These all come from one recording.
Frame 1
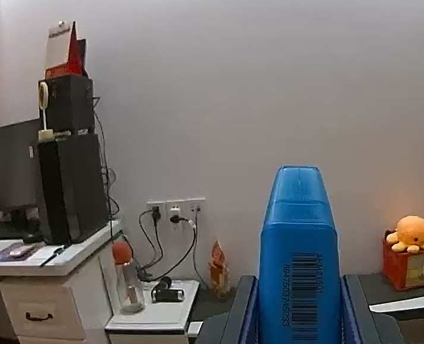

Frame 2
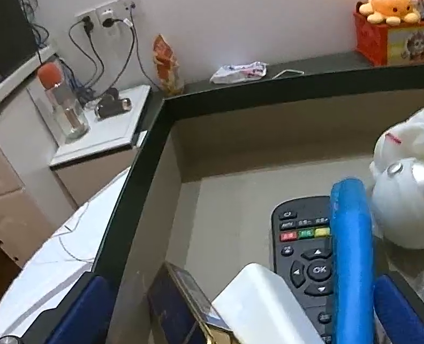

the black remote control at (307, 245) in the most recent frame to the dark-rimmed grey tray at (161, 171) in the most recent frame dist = 0.10 m
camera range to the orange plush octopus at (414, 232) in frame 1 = 1.18 m
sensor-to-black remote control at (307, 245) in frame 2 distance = 0.14 m
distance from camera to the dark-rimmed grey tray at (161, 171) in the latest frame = 0.20 m
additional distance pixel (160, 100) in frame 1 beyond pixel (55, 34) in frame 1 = 0.20 m
